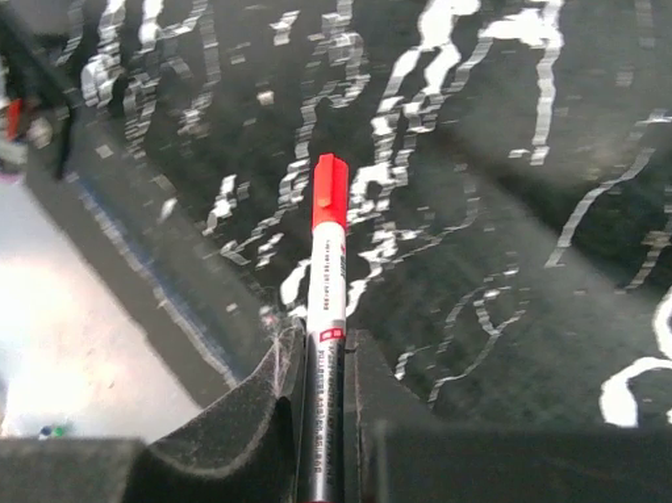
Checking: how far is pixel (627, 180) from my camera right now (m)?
0.188 m

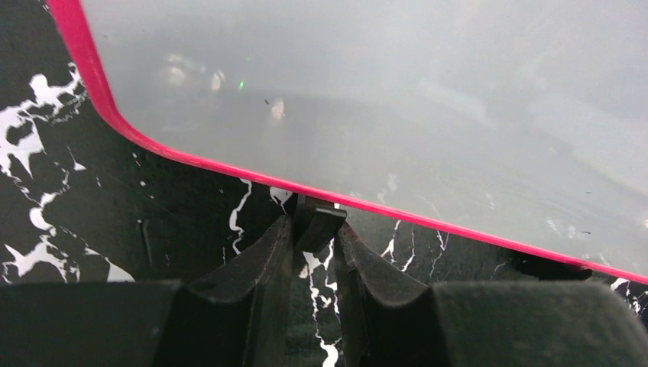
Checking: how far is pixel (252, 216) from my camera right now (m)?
0.156 m

